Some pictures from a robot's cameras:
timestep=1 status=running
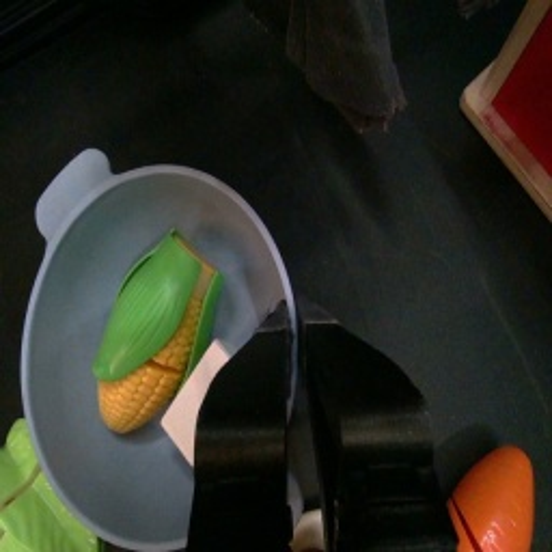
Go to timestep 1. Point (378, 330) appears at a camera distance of 19.8 cm.
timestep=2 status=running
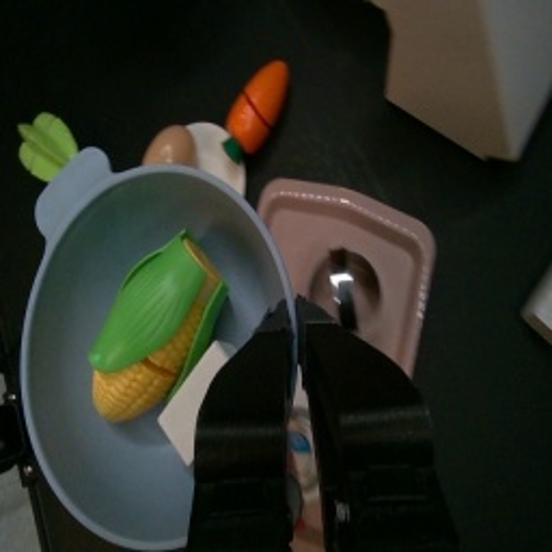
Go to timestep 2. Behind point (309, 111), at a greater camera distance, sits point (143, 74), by 5.0 cm.
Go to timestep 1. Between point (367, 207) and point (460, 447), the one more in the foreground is point (460, 447).
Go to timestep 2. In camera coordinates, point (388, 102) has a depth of 29.9 cm.
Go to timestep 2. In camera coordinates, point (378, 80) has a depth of 30.5 cm.
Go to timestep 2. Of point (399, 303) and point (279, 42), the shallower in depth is point (399, 303).
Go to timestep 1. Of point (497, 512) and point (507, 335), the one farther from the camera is point (507, 335).
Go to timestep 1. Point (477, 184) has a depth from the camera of 21.0 cm.
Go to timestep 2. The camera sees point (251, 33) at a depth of 34.2 cm.
